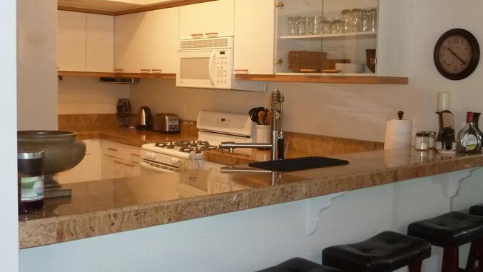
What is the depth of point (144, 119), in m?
5.359
